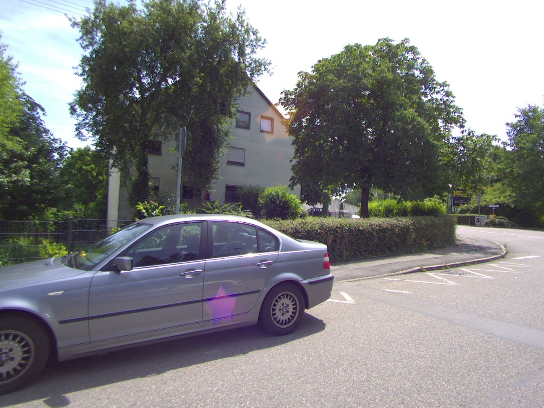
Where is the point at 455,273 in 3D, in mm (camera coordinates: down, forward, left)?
(1609, 8172, -4416)

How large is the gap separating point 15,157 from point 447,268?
13.8 m

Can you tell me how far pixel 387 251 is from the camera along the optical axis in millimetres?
10569

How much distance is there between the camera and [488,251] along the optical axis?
11.8m

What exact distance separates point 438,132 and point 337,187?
2825cm

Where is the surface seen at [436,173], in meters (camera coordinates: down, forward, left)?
(-1.17, 13.80, -6.67)

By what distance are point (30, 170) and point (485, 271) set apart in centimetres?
1420

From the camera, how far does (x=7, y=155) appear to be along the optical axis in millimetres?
10679

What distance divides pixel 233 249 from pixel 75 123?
13019 millimetres

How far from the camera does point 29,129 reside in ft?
40.0

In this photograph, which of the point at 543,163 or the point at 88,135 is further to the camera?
the point at 543,163

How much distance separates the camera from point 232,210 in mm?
21562

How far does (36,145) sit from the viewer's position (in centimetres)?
1103

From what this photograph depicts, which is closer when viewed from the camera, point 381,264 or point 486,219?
point 381,264

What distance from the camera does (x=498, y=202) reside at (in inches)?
1716

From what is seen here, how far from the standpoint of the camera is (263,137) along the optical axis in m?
26.3

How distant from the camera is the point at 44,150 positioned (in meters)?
11.8

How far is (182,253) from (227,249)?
0.70 metres

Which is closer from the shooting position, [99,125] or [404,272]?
[404,272]

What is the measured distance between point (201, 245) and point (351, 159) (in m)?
13.9

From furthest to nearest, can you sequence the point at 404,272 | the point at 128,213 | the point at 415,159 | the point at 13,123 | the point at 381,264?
the point at 128,213 > the point at 415,159 > the point at 13,123 > the point at 381,264 > the point at 404,272

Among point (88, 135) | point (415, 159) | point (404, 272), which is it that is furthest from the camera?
point (415, 159)

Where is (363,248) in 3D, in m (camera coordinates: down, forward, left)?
(1.26, 10.04, -2.71)
